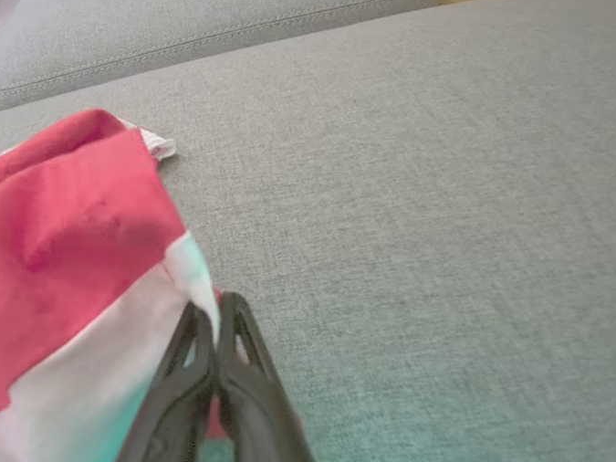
1. At what distance from the camera does the spot at (538, 351) appear?
[a] 14.9 cm
[b] 7.4 cm
a
2. At what distance from the camera does the spot at (144, 53) appear?
[a] 46.6 cm
[b] 10.2 cm
[c] 21.8 cm
a
3. At what distance from the camera does the spot at (568, 93) appear?
[a] 25.1 cm
[b] 6.2 cm
[c] 12.5 cm
a
